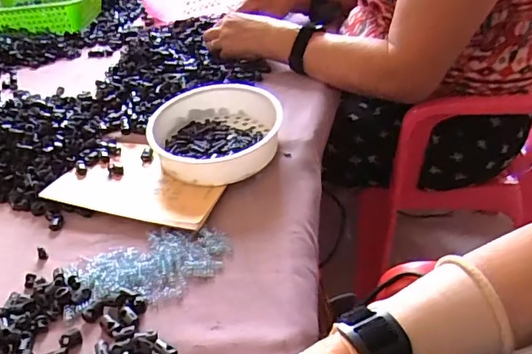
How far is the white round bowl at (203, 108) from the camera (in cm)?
61.2
